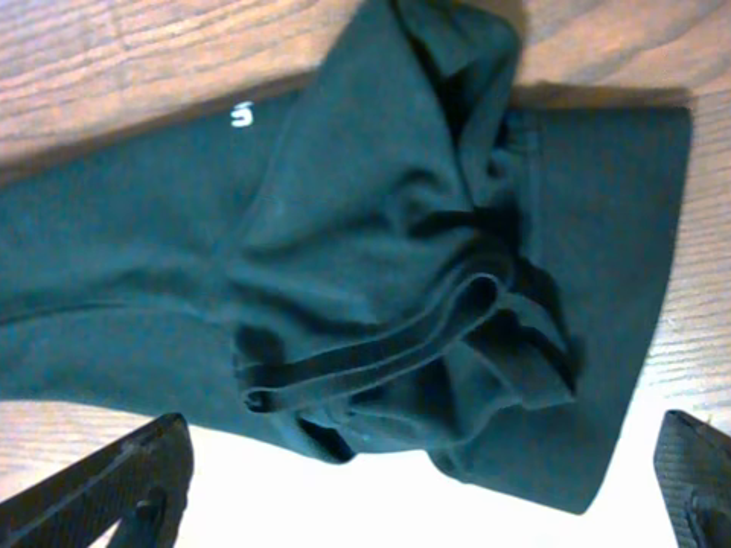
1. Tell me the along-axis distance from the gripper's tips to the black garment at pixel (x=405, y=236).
14.8 cm.
